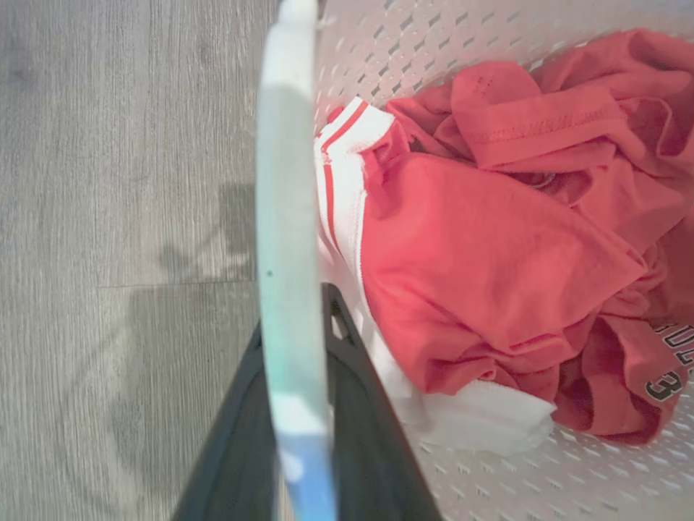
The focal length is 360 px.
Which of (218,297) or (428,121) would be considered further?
(218,297)

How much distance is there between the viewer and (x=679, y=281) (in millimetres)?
207

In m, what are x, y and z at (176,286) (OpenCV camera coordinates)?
(-0.131, 0.020, 0.263)

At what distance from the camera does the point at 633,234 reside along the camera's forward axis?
17.6 centimetres

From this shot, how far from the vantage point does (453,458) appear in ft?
0.60

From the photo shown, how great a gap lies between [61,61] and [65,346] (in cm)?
21.8

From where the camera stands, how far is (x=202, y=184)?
26.7cm

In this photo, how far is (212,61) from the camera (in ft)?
0.88

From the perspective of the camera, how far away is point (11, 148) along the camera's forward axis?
237mm

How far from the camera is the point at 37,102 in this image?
9.49 inches

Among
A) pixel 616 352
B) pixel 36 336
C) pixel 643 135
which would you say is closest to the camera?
pixel 643 135

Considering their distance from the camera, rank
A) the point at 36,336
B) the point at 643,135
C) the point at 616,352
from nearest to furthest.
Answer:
the point at 643,135
the point at 616,352
the point at 36,336

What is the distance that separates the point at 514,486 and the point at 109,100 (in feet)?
1.16

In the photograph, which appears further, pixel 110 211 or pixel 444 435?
pixel 110 211

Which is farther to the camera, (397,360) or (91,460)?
(91,460)

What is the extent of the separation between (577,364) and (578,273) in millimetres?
61

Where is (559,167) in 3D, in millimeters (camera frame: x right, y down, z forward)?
(96, -43, 167)

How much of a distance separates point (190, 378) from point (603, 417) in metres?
0.26

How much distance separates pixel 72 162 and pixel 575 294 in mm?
331

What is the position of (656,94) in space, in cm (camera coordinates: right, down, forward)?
(13.9, -7.4, 16.2)

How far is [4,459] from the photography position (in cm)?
23.8

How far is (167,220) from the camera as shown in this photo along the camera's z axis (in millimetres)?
261
